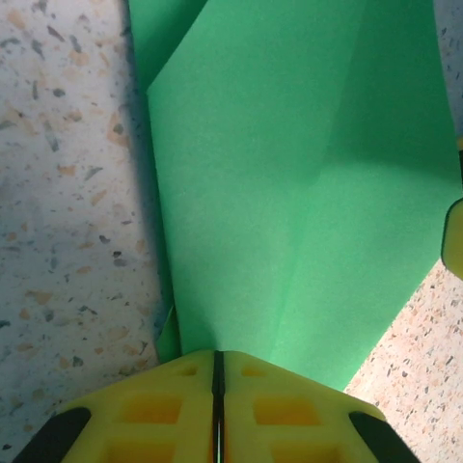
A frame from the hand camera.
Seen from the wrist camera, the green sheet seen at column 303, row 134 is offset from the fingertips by 0.8 in to the right.
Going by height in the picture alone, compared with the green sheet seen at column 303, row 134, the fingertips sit lower.
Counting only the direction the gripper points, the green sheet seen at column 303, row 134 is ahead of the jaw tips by 0.9 in.
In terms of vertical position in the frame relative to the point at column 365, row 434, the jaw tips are further up.
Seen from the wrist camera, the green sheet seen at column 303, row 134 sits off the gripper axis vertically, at 2.1 in up.
